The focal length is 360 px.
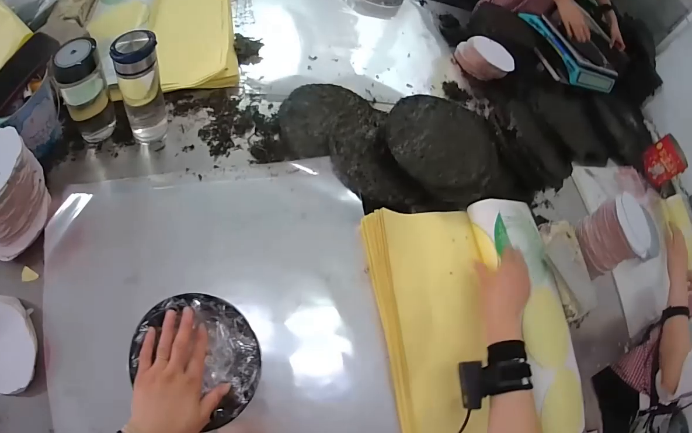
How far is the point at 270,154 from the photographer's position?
594 millimetres

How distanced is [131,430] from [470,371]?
435 millimetres

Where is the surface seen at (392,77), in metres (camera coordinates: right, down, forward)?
(0.105, -0.314, 0.761)

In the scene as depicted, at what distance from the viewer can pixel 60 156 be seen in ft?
1.609

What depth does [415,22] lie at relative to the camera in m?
0.922

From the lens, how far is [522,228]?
0.631 metres

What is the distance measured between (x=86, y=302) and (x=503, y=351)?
1.939 ft

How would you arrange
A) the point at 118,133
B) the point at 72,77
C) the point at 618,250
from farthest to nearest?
1. the point at 618,250
2. the point at 118,133
3. the point at 72,77

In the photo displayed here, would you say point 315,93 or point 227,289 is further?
point 315,93

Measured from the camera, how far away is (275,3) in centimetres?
78.5

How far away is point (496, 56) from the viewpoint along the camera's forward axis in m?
0.820

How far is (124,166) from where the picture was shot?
0.522 metres

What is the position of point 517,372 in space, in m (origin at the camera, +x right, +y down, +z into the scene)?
(0.238, 0.208, 0.416)

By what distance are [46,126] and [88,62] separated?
17.0 centimetres

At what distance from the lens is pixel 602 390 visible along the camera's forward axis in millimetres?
1233

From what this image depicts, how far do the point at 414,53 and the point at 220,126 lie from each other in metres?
0.525

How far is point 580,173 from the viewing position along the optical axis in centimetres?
83.7

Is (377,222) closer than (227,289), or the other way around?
(227,289)

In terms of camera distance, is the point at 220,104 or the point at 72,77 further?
the point at 220,104

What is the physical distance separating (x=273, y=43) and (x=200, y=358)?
0.641 m

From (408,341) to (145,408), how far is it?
0.363 metres

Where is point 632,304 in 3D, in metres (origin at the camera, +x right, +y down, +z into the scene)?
(0.784, 0.217, 0.720)

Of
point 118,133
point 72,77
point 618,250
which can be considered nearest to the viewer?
point 72,77
